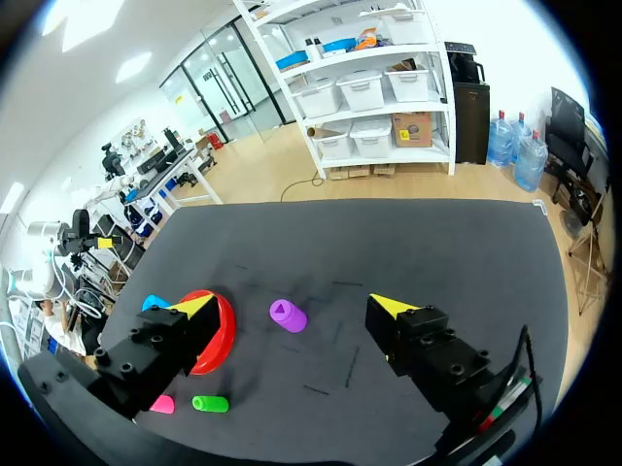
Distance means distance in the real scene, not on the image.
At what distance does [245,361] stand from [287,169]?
2086 mm

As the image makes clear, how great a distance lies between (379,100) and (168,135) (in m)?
3.794

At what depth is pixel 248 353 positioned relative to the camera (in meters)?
0.266

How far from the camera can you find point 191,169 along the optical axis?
1.932 meters

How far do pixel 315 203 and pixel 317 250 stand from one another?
12.5 centimetres

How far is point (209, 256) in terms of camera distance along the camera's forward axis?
46.4 cm

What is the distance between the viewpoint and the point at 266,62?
2.767 m

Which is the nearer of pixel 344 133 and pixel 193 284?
pixel 193 284

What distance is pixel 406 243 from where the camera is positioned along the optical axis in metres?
0.294

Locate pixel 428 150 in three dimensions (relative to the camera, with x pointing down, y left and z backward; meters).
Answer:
(-0.574, -0.976, -1.257)

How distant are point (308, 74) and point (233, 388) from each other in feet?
6.406

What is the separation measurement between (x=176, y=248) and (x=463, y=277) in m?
0.706

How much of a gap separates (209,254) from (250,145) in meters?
3.324

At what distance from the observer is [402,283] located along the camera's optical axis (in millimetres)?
255

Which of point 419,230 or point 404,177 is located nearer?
point 419,230

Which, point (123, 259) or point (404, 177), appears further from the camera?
point (123, 259)

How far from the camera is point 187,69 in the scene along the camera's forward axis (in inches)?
122.27

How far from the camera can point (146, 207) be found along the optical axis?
2.896 m

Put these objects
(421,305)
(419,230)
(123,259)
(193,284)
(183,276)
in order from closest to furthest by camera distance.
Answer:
(421,305) → (419,230) → (193,284) → (183,276) → (123,259)

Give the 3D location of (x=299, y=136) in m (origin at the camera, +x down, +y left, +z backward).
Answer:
(-1.287, -0.011, -2.734)

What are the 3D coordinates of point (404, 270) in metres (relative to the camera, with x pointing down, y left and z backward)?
(0.064, -0.154, -0.266)

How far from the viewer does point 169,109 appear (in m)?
4.005

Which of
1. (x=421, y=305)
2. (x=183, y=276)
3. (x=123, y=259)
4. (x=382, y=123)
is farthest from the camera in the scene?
(x=123, y=259)
